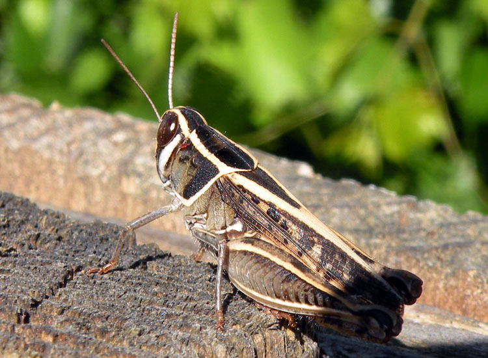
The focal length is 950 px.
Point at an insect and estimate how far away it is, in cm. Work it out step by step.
Position in the image: (266, 232)
Opposite edges: (105, 44), (396, 333)
Size in the image = √((396 - 105)² + (333 - 44)²) = 410 px
Actual size ≈ 3.6 cm
Distance = focal length · actual size / size in the image = 950 · 3.6 / 410 = 8.3 cm
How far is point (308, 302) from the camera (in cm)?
7.7
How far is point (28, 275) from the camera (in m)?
0.07
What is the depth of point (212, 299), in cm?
7.3
